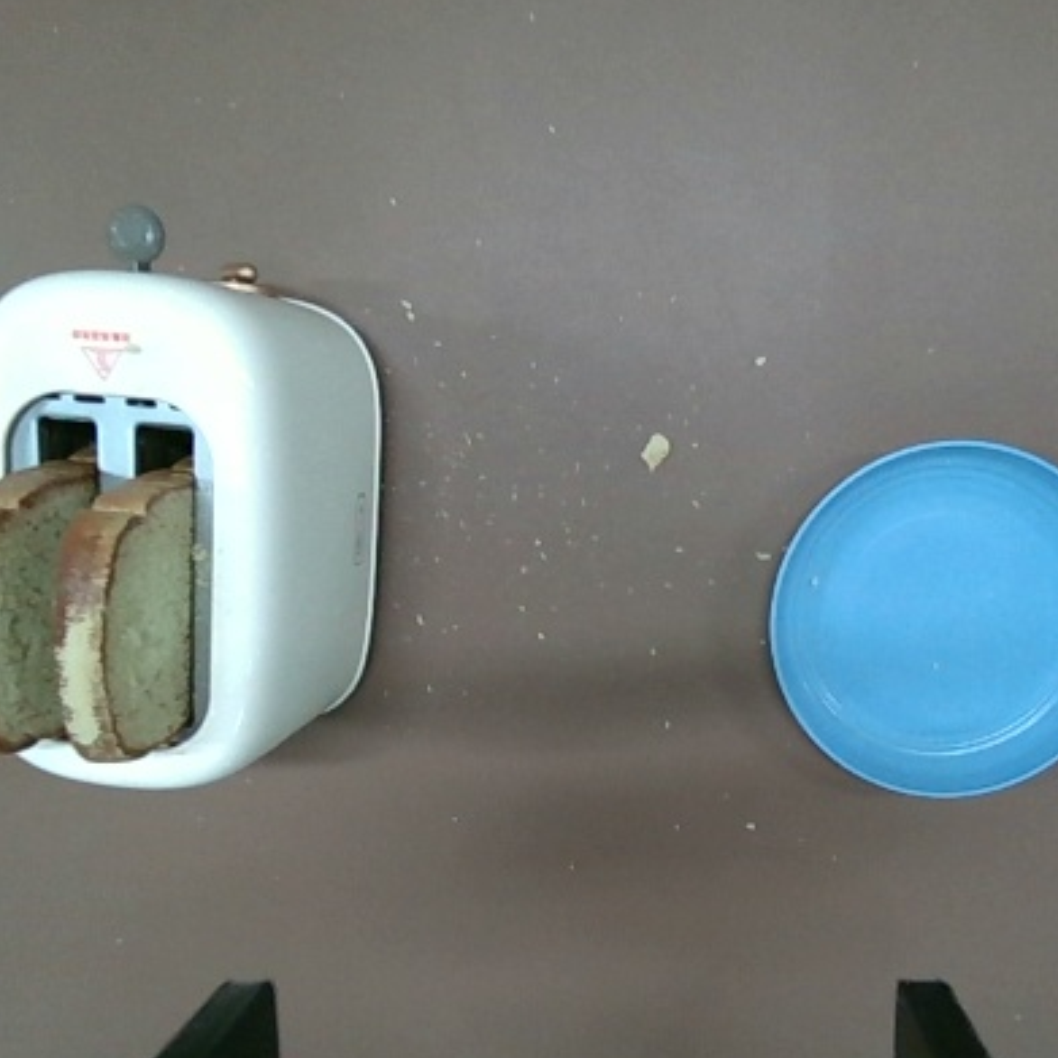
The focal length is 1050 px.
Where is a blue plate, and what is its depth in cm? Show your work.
Pixel: (951, 629)
Edge pixels: (872, 781), (1034, 457)
Span in the image = √((1034 - 872)² + (781 - 457)²) = 362 px
Actual span ≈ 20.0 cm
Depth = focal length · actual span / span in the image = 1050 · 20.0 / 362 = 58.0 cm
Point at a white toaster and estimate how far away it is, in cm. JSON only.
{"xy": [234, 377], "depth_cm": 42.8}
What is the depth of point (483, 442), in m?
0.587
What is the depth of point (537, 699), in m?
0.613
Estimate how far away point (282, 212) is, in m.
0.568
